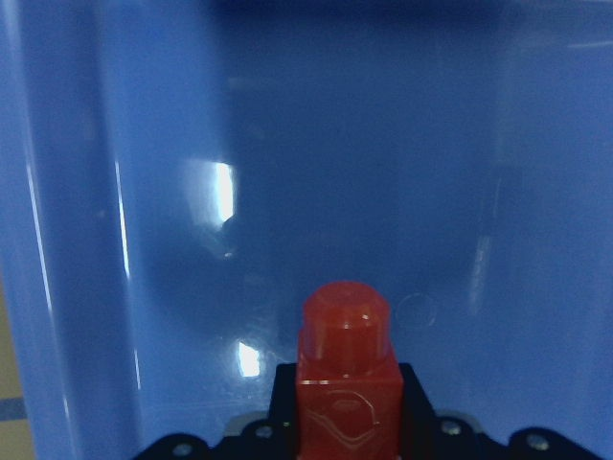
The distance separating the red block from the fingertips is 3.6 cm.
